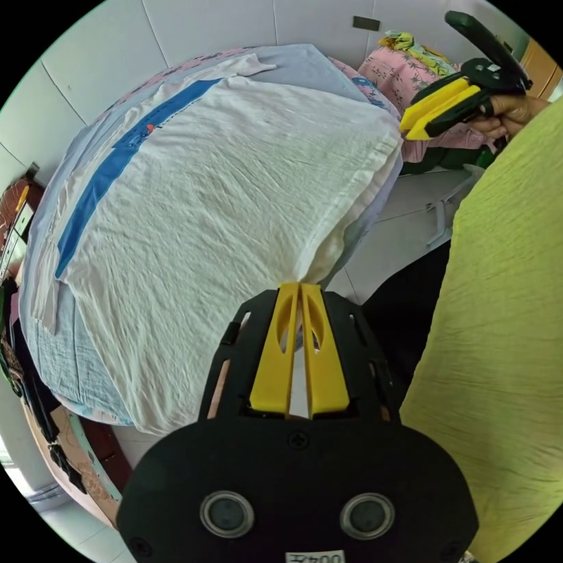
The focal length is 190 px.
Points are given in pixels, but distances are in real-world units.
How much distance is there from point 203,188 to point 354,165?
0.798ft

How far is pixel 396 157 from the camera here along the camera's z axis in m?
0.255

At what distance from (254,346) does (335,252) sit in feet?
0.607

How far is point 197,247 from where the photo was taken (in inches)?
10.31

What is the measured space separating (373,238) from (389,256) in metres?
0.158

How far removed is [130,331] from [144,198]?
0.792 ft

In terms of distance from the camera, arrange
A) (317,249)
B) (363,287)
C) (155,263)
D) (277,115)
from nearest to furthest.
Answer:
(317,249) < (155,263) < (277,115) < (363,287)

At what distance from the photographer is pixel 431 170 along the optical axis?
1.266m

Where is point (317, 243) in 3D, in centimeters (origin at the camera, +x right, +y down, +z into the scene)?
(4.3, -4.7, 23.1)

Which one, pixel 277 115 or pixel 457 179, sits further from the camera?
pixel 457 179

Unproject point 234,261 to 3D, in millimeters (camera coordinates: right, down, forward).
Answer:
(-61, -26, 249)

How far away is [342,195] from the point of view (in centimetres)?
24.9

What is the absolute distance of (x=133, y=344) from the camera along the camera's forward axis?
0.241 m

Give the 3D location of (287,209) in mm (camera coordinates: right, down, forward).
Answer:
(7, -99, 258)

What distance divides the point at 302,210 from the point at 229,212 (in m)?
0.105

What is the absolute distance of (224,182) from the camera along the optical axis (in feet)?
0.927

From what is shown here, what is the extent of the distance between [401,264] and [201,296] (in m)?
1.250

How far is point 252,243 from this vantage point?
0.827ft

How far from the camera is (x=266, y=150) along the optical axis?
0.290 m

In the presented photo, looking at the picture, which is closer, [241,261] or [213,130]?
[241,261]

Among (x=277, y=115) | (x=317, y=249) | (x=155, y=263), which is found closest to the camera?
(x=317, y=249)

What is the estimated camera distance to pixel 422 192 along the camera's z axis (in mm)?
1234
